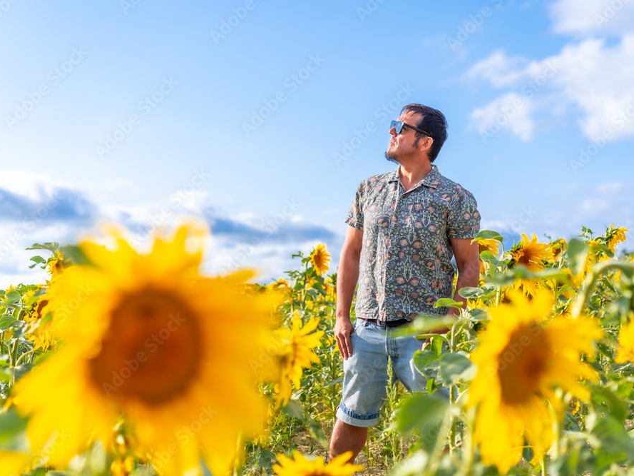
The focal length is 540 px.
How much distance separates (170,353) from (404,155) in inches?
101

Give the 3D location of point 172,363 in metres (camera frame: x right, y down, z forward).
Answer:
(-0.19, 0.16, 0.69)

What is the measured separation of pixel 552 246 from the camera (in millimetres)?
2539

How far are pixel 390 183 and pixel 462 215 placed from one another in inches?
18.1

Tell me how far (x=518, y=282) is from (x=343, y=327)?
44.3 inches

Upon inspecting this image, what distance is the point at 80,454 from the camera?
2.54 ft

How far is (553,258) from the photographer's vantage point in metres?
2.66

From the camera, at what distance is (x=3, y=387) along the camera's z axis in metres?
1.72

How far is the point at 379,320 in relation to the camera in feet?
9.38

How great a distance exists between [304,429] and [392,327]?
188 centimetres

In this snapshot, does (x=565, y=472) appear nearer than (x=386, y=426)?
Yes

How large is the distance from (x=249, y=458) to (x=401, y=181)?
1.67 m

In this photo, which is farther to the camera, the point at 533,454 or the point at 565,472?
the point at 533,454

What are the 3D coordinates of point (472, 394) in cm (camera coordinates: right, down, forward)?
(21, 21, 71)

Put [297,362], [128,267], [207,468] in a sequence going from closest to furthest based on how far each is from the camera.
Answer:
[128,267] < [207,468] < [297,362]

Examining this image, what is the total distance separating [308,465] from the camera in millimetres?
1239

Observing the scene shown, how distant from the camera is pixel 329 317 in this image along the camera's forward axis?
5.10 meters

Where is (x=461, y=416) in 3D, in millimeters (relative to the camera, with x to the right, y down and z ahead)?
(277, 341, 1023)

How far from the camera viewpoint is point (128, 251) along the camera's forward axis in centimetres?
65

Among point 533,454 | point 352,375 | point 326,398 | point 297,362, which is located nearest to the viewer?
point 297,362

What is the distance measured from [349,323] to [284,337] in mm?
1901

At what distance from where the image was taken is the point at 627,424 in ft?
15.4

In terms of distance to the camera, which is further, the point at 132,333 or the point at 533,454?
the point at 533,454
